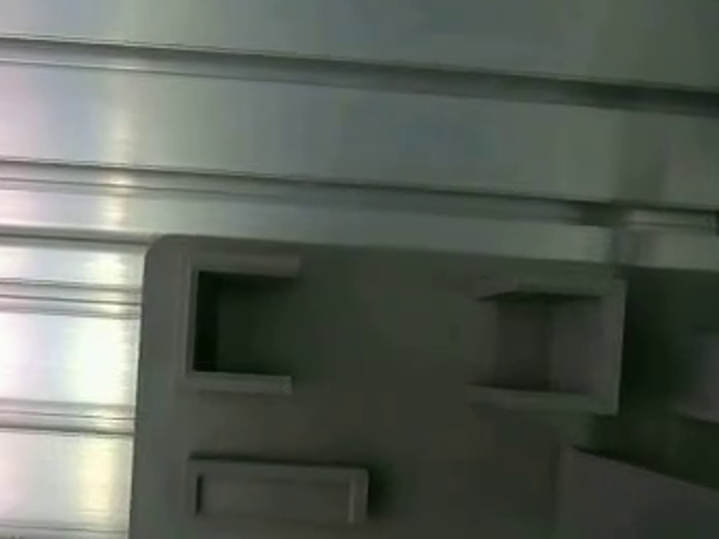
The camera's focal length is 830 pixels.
1. Say whether the grey fixture plate near (431, 464) is located less than 10 cm from the camera that shot this.
no
2. Depth estimate for the spot at pixel (314, 270), please. (in centimetres) Digits only.
27.0
3. What's the distance from my viewpoint to the spot at pixel (122, 364)? (in centimetres) Digits only.
26.4
